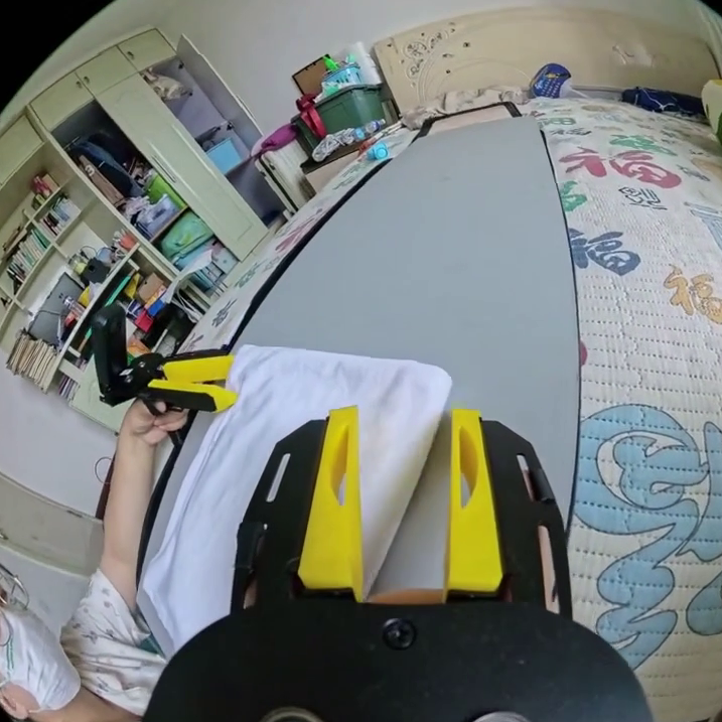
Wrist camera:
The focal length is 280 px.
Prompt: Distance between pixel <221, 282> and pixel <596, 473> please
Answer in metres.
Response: 2.815 m

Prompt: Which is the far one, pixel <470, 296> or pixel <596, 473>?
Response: pixel <470, 296>

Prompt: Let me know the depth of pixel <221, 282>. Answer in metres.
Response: 2.425 m

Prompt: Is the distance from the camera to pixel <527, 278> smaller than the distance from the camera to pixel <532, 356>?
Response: no

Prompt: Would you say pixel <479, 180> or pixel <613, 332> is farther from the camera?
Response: pixel <479, 180>

